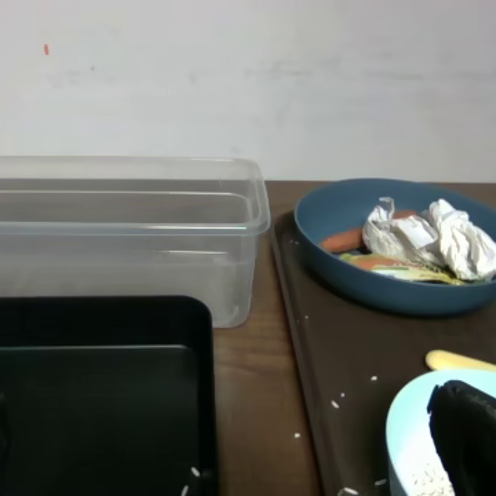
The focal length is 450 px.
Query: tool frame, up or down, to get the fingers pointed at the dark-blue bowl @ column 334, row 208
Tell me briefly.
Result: Move down.
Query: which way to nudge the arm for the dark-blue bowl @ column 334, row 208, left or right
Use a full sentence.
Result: Relative to my fingers, the dark-blue bowl is on my right.
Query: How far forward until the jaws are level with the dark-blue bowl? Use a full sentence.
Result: Moving straight along its axis, the tool tip reaches the level of the dark-blue bowl after 15.0 inches.
